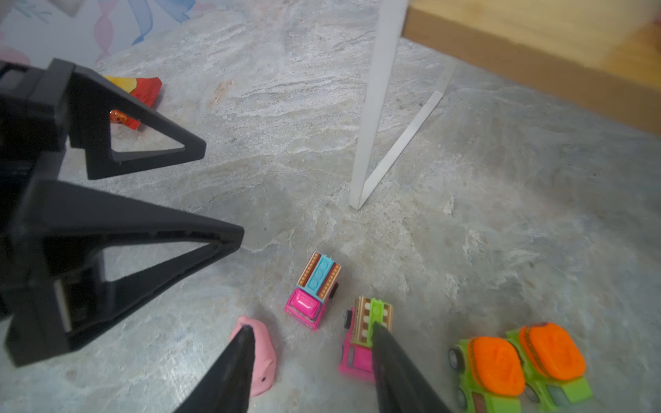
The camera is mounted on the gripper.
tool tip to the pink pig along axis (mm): 43
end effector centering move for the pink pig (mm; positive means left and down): 33, 77
